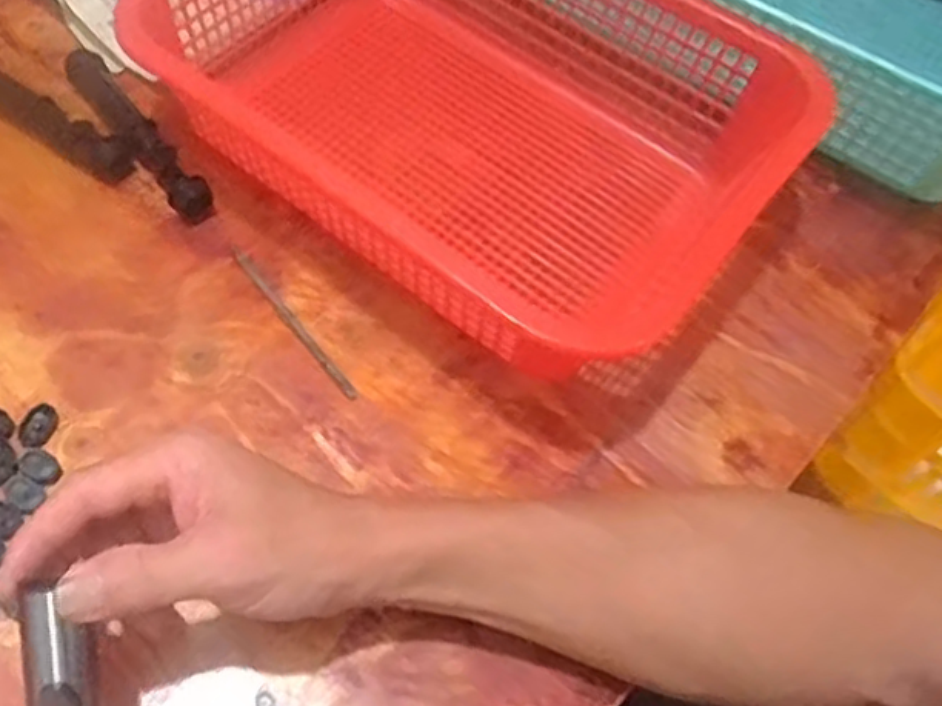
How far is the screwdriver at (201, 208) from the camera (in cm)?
51.3
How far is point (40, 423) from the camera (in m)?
0.442
